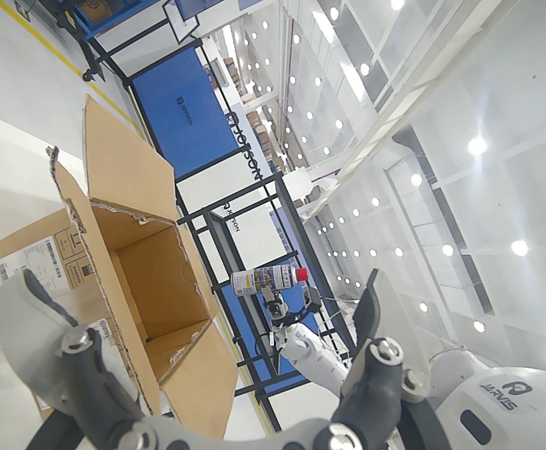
Input: How long would a straight line from the spot at pixel <154, 146> to the spot at pixel <34, 23> be? I need it in m.
Output: About 1.66 metres
Input: Tell me how far into the scene the spot at pixel <84, 407> sits, measured from the camera. I need it in m.
Output: About 0.06 metres
Input: How do the spot at pixel <404, 123> and the spot at pixel <154, 146> compare, which is closer to the camera?
Output: The spot at pixel <154, 146>
Input: Who's farther from the camera here, the spot at pixel <264, 78> or the spot at pixel <34, 23>?
Output: The spot at pixel <264, 78>
Input: Range to the spot at pixel <262, 26>? I need it in m.
Output: About 5.19 metres
Input: From the spot at pixel <308, 183>, how far is the spot at pixel <262, 26>? I need it in m.
Output: About 2.90 metres
